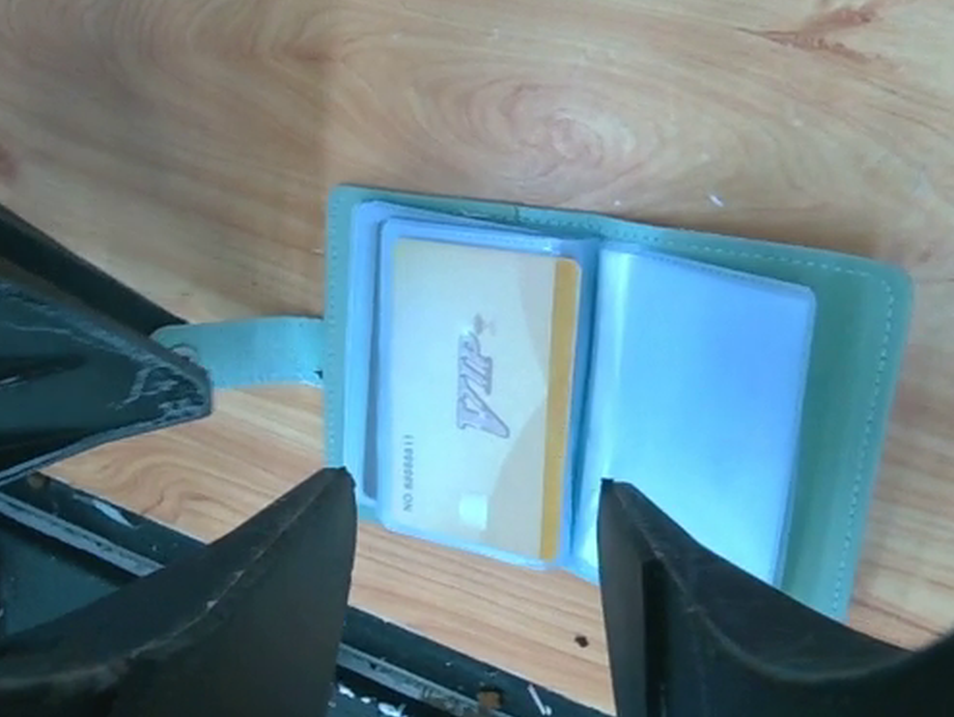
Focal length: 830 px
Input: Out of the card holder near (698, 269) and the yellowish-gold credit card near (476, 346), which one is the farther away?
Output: That's the yellowish-gold credit card.
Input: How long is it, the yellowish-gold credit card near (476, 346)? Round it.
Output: Best guess, 0.09m.
